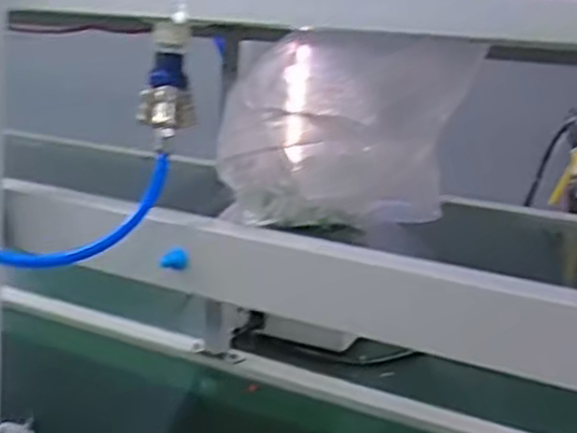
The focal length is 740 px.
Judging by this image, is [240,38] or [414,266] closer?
[414,266]

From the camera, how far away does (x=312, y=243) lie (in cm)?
64.5

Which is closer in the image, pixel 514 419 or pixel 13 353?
pixel 514 419

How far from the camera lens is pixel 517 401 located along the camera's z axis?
101.4 cm

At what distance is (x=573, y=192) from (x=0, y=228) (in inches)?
32.19

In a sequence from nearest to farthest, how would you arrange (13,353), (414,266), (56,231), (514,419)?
(414,266)
(56,231)
(514,419)
(13,353)

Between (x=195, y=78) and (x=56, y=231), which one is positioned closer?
(x=56, y=231)

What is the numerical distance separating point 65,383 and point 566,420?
0.738 metres

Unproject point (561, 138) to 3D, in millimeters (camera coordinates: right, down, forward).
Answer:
(437, -125, 1183)

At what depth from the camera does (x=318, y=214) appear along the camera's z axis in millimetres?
714

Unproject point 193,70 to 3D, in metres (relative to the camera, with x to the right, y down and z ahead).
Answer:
(-0.138, -0.212, 1.081)

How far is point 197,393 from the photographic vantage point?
1169mm

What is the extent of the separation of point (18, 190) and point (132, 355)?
51.2cm

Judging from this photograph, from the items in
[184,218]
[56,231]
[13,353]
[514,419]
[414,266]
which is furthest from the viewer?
[13,353]

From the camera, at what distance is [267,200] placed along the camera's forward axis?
0.701m

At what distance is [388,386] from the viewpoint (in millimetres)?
1141

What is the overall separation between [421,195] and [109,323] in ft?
2.196

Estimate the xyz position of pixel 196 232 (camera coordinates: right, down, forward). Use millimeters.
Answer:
(-81, 14, 658)

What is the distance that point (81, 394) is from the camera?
1.168 m

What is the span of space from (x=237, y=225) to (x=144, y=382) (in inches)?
23.42

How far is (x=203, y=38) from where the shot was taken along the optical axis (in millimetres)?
1069

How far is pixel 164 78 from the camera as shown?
2.123 feet

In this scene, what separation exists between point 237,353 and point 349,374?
0.179 meters
